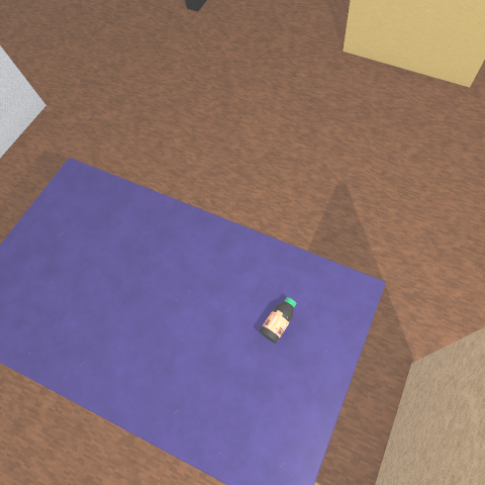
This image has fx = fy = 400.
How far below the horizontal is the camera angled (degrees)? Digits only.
65
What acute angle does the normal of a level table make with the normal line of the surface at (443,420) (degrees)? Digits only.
90
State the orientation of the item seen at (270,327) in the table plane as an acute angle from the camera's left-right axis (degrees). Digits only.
54
